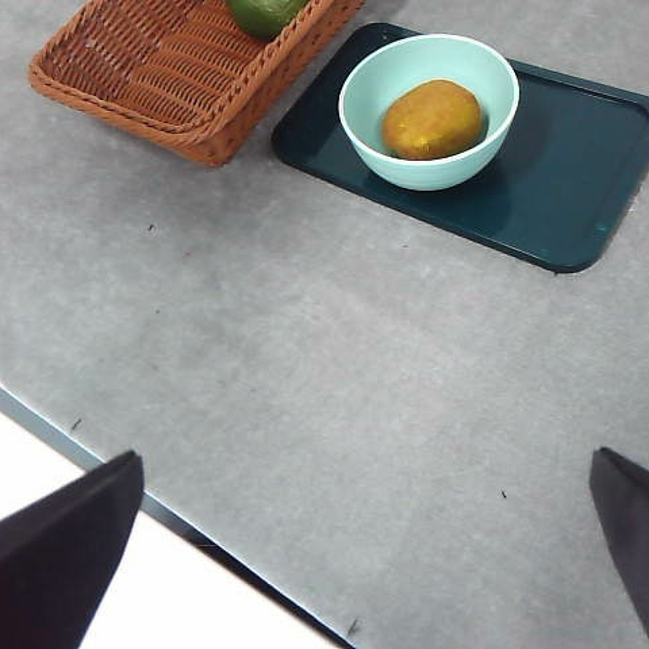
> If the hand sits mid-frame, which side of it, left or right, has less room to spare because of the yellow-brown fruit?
right
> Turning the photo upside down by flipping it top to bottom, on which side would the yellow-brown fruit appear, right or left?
right
